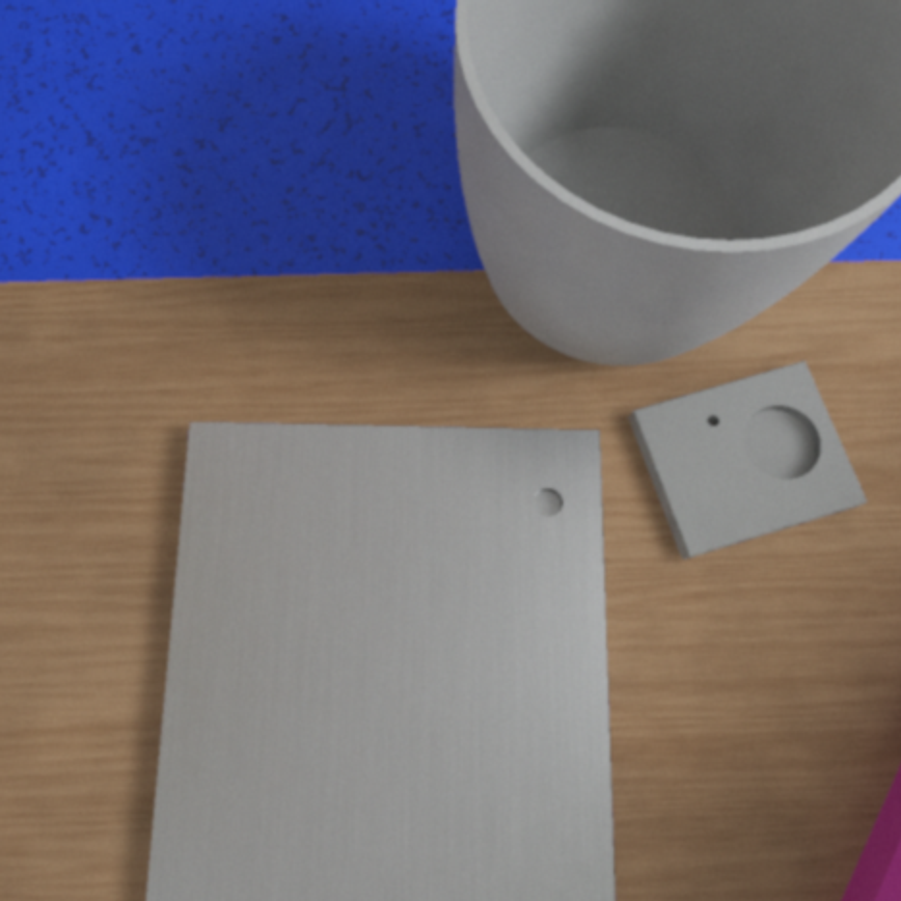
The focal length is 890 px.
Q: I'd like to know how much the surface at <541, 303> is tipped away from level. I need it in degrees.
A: 81 deg
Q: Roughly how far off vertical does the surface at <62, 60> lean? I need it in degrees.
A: 90 deg
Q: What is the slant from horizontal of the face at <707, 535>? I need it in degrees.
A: 0 deg
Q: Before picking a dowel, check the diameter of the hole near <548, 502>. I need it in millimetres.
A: 11mm
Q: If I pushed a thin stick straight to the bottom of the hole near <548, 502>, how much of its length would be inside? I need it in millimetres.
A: 5mm
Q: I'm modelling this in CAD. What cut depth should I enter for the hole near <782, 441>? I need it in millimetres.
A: 6mm
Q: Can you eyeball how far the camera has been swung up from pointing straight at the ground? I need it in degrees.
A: 16 deg
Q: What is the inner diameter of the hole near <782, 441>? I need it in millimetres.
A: 29mm
